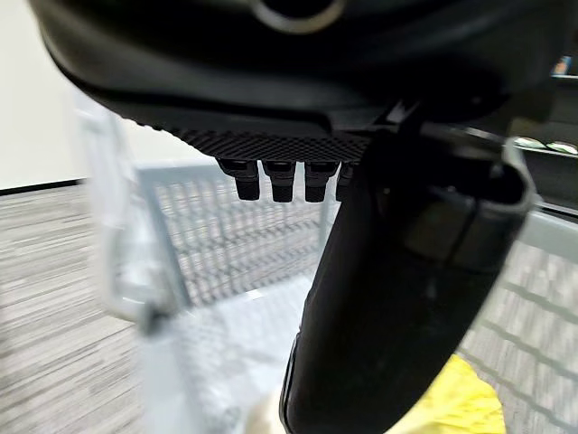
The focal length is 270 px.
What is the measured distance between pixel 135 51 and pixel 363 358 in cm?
7.6

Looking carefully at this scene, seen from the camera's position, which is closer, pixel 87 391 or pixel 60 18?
pixel 60 18

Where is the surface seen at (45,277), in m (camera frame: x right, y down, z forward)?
(-1.014, 0.189, 1.087)

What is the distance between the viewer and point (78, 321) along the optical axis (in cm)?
89.8

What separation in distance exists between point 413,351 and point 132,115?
83 mm

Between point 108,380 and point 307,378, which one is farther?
point 108,380

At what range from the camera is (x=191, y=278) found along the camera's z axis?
0.353 metres

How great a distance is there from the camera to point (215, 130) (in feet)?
0.224

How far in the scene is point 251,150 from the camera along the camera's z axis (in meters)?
0.086

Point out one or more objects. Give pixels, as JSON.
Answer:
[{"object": "yellow vegetable", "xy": [462, 408]}]

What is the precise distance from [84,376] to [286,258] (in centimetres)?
72.6

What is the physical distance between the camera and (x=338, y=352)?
0.223 feet

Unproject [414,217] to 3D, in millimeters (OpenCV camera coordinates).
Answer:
(21, -2, 50)

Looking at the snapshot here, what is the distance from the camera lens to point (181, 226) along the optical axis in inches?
13.02

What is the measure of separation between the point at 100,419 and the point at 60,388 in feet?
0.533

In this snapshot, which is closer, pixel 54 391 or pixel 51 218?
pixel 54 391

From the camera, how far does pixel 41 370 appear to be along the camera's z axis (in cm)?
73.3

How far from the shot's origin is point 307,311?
7.5 cm
